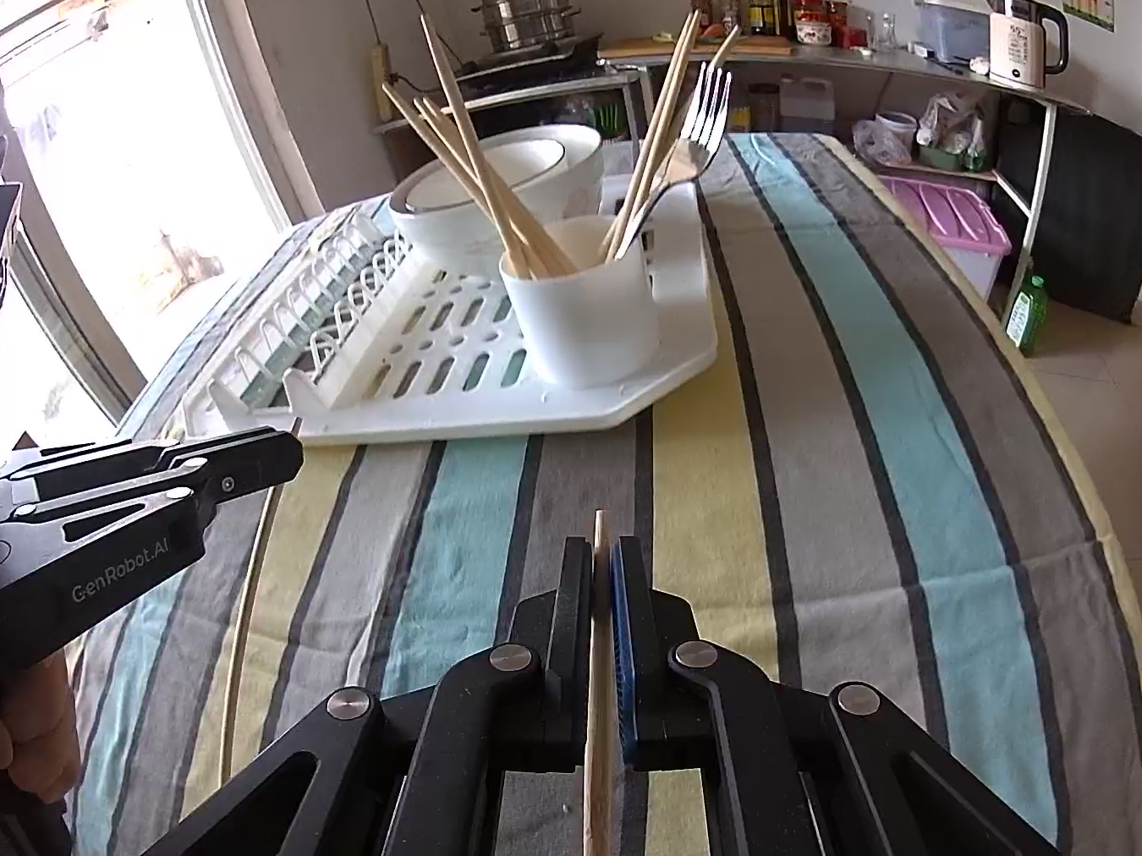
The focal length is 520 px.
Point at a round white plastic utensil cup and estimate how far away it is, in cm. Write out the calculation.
Location: (591, 330)
Endpoints: (520, 325), (648, 280)
Size in the image = √((648 - 520)² + (325 - 280)²) = 136 px
Real size ≈ 6.2 cm
Distance from the camera = focal length × real size / size in the image = 520 × 6.2 / 136 = 23.7 cm
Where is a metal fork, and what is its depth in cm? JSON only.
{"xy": [705, 124], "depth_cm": 19.2}
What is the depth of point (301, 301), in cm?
38.6
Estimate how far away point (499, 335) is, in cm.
30.5
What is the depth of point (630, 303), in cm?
22.7
